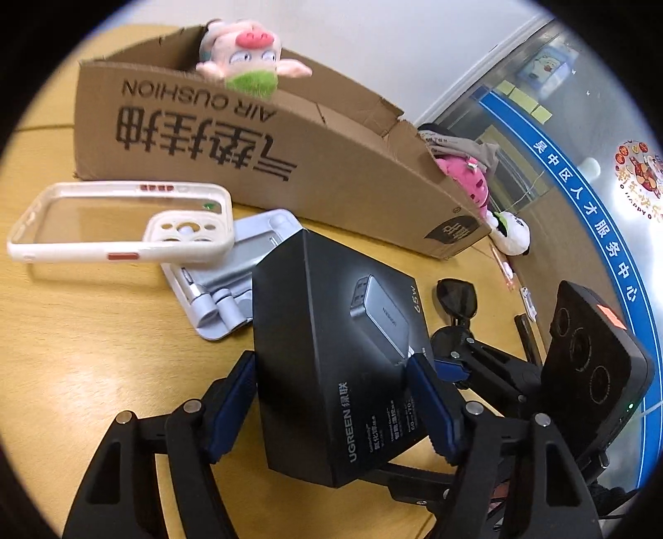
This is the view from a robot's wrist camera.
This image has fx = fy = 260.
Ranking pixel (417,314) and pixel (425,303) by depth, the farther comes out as pixel (425,303).
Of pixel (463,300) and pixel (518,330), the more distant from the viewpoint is pixel (518,330).
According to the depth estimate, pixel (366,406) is 9 centimetres from the camera.
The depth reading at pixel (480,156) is 61 centimetres.
